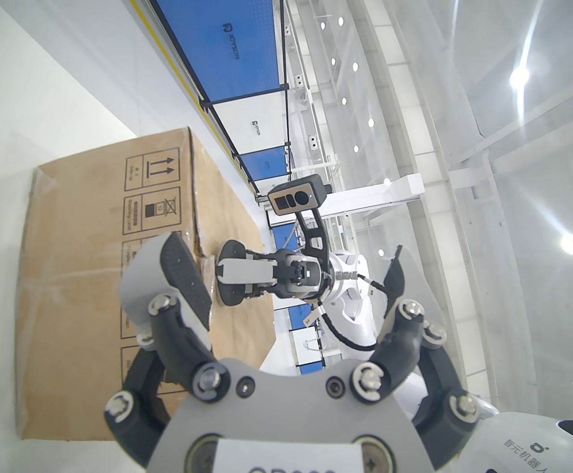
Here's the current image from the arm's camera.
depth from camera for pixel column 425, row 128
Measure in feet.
16.2 feet

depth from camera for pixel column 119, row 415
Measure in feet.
0.2 feet

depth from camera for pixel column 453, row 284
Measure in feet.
16.0 feet

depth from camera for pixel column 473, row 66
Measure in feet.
11.9 feet

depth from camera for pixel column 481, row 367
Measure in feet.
15.5 feet

